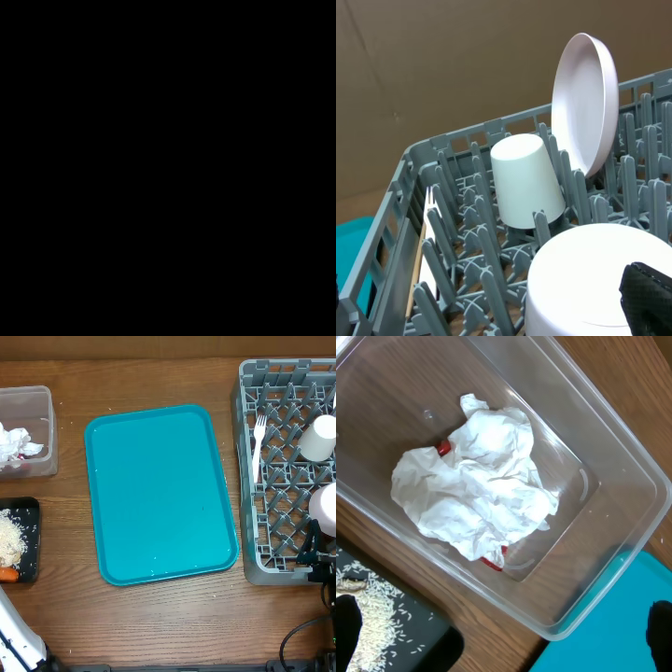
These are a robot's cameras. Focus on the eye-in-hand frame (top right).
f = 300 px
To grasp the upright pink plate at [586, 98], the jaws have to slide right.
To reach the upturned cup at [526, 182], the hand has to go right.
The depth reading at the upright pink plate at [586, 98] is 15.4 in.
